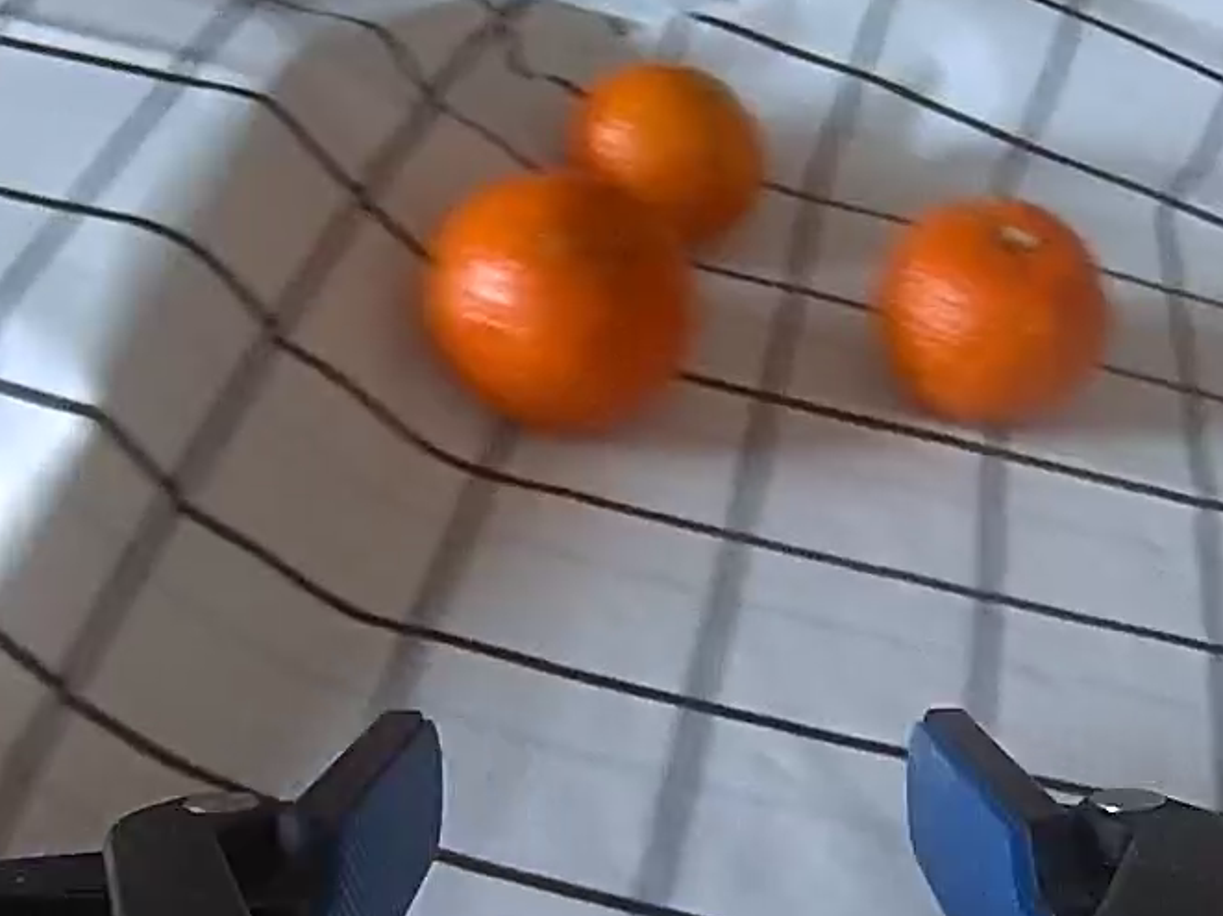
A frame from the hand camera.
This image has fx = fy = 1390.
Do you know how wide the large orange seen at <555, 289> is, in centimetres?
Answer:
Approx. 4.6 cm.
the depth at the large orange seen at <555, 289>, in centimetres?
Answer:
Approx. 23.7 cm.
